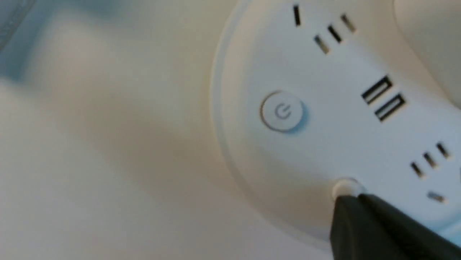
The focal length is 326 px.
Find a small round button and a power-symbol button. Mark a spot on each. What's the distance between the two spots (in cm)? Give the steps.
Small round button: at (345, 186), depth ~ 13.6 cm
Power-symbol button: at (283, 111), depth ~ 13.4 cm
Offset in the image plane ~ 4.1 cm
Depth offset = 13.6 - 13.4 = 0.2 cm
Distance = sqrt(offset in the image plane**2 + depth offset**2) = sqrt(4.1**2 + 0.2**2) = 4.1 cm
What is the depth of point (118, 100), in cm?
15.6
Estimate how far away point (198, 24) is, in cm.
15.5
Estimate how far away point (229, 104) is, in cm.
13.9
